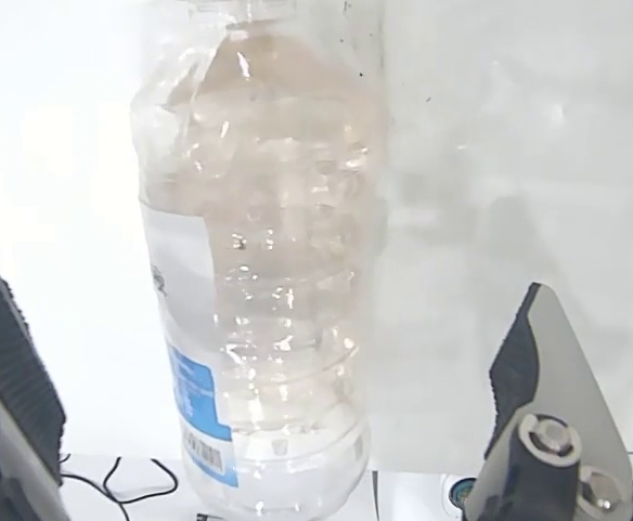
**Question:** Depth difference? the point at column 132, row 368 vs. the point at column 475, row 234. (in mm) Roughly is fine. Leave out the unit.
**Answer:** 32

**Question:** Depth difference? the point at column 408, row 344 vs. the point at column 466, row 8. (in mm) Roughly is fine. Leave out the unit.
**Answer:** 59

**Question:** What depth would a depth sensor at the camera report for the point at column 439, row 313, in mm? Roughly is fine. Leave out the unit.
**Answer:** 202

